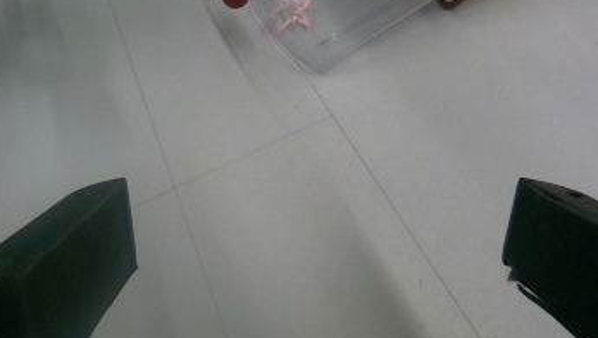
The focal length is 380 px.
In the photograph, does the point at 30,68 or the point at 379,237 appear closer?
the point at 379,237

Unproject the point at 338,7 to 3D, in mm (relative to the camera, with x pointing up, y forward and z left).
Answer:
(104, 243, -25)

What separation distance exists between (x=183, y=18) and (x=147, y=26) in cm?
2.6

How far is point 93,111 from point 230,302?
146mm

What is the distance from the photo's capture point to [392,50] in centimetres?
22.2

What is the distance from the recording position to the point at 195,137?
207mm

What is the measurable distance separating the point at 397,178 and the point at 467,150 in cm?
3.8

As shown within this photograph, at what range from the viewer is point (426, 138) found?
0.19 m

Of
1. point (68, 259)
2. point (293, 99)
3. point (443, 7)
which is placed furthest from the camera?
point (443, 7)

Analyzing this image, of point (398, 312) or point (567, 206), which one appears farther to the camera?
point (398, 312)

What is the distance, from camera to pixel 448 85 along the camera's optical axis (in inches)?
8.17

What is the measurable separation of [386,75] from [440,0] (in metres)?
0.07

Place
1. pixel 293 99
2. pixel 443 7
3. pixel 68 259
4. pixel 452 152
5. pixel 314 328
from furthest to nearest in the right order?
pixel 443 7
pixel 293 99
pixel 452 152
pixel 314 328
pixel 68 259

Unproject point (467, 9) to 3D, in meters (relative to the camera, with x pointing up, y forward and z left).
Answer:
(0.097, 0.232, -0.103)

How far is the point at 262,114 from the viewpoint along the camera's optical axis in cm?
21.0

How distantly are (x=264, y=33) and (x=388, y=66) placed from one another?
8.1 centimetres

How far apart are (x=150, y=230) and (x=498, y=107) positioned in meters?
0.19

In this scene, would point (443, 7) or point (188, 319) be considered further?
point (443, 7)

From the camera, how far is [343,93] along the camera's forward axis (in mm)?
211

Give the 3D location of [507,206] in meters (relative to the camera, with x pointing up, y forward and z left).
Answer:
(-0.017, 0.174, -0.095)

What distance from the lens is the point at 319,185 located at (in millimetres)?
187

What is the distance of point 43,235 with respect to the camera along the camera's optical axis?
0.06 m

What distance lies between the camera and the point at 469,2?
23.4 centimetres
